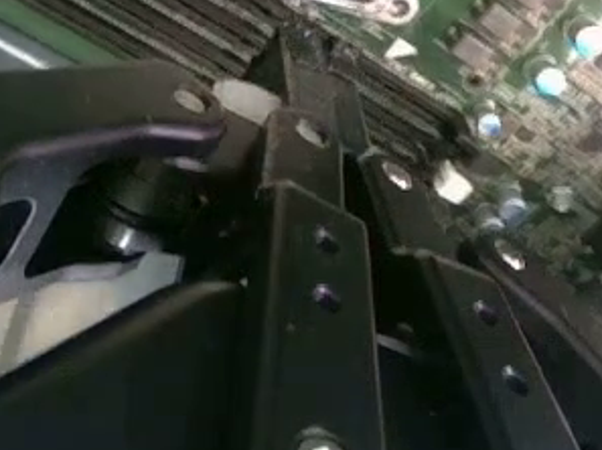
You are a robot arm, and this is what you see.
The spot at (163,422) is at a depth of 7 cm.
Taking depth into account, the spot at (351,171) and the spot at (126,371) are 6 cm apart.
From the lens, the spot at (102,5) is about 20 cm away.
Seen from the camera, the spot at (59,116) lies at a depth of 9 cm.
